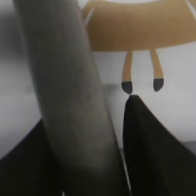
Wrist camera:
Input: Going 53 millimeters along the direction the fingers point: short of the printed cartoon deer @ <143, 30> still? (yes/no)
Output: no
Input: How far should the fingers shift up or down, in the wrist frame, to be in line with the printed cartoon deer @ <143, 30>? Measure in mm.
Output: up: 31 millimeters
Input: Estimate the sideways and vertical offset of the grey knife handle @ <58, 49> from the gripper's line of sight. Measure in mm.
Output: left: 11 millimeters / up: 43 millimeters
Input: The gripper needs to line up with the printed cartoon deer @ <143, 30>; what side-to-side move does that take? Measure in mm.
Output: right: 23 millimeters
